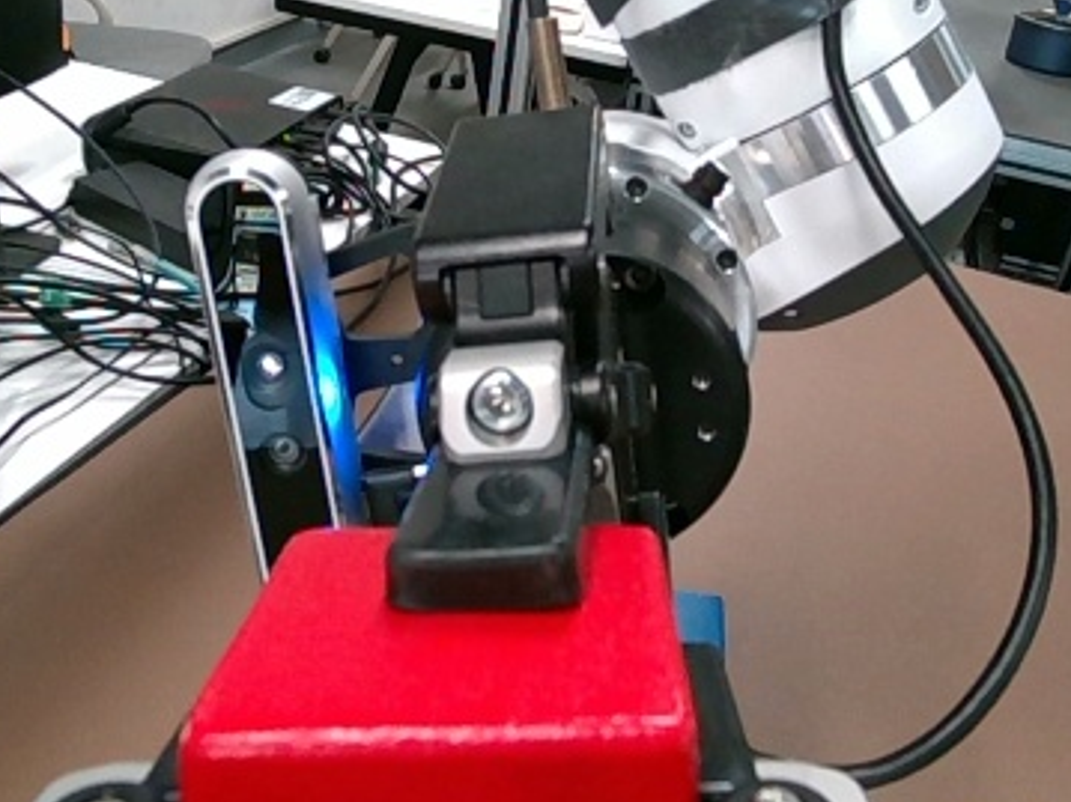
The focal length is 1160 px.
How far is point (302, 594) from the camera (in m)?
0.131
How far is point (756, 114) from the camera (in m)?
0.370
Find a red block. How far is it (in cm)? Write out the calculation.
Location: (425, 791)
Endpoints: (183, 749), (696, 749)
Apparent size = 696 − 183 = 513 px
Actual size ≈ 4.8 cm
Distance = focal length × actual size ÷ apparent size = 1160 × 4.8 ÷ 513 = 10.9 cm
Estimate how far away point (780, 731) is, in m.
0.630
